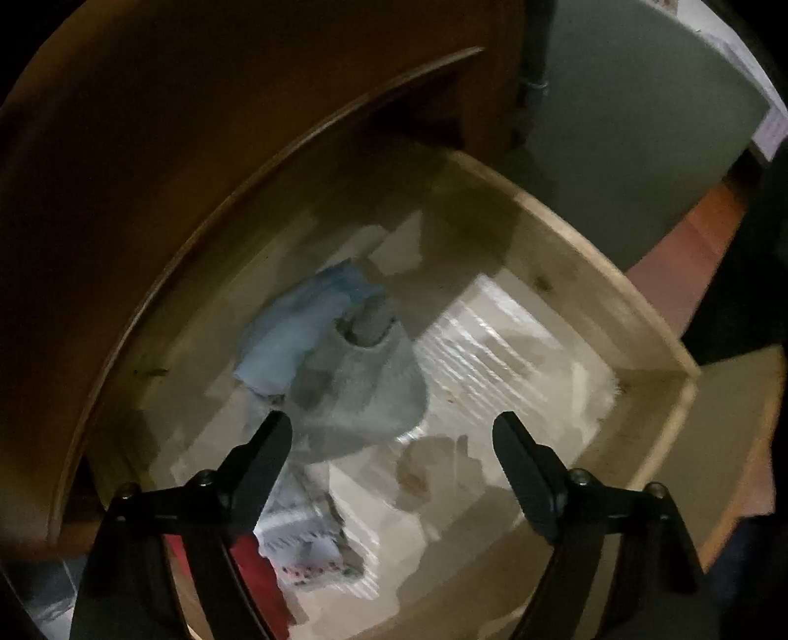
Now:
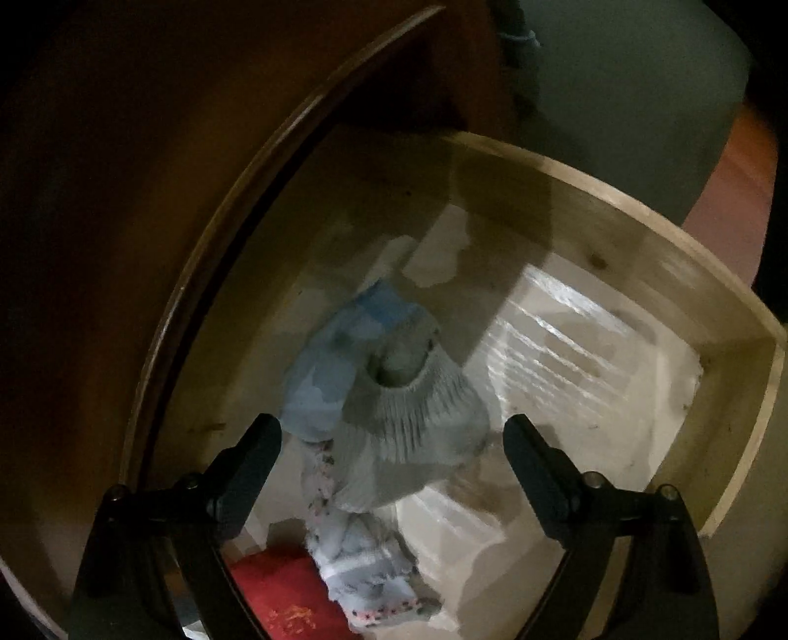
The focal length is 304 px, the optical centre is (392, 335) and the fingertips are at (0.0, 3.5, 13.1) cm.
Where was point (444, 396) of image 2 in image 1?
[393, 368]
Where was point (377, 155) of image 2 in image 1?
[375, 154]
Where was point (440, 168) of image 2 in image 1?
[426, 176]
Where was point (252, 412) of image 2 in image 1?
[197, 364]
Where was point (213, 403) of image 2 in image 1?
[161, 351]
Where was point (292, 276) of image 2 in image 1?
[263, 243]
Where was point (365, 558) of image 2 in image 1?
[298, 514]
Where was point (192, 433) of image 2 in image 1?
[135, 376]
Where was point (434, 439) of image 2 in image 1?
[377, 404]
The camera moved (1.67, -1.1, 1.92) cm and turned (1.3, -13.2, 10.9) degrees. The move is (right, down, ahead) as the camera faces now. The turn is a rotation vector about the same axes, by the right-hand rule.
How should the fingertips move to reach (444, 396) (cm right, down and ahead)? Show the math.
In image 1: (393, 368)
Lens distortion: small
With the camera's turn undone = (393, 368) rotated by (-1.3, 13.2, -10.9) degrees = (471, 368)
Disparity in y = 368 - 396 = -28 px
Pixels from centre = 368 - 335 = 33 px
Depth = (focal length × move down - pixels from centre × move ahead) / disparity = (304 × (-1.1) - 33 × 1.92) / (-28) = (-334.4 - 63.36) / (-28) = -397.76 / (-28) = 14.2 cm
Right of the camera = (x - centre x) × depth / focal length = (444 - 392) × 14.2 / 304 = 2.4 cm
Down from the camera = (y - centre y) × depth / focal length = (396 - 335) × 14.2 / 304 = 2.8 cm
From the fingertips = (right, down, depth) - fingertips = (2.4, 2.8, 14.2) - (0.0, 3.5, 13.1) = (2.4, -0.7, 1.1) cm
Between the fingers? maybe
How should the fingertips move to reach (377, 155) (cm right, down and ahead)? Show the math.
In image 1: (375, 154)
Lens distortion: too large to triangulate
Estimated depth ≈ 18.4 cm
Right of the camera ≈ -1.1 cm
Down from the camera ≈ -12.5 cm
From the fingertips = (right, down, depth) - fingertips = (-1.1, -12.5, 18.4) - (0.0, 3.5, 13.1) = (-1.1, -16.0, 5.3) cm
Between the fingers? no
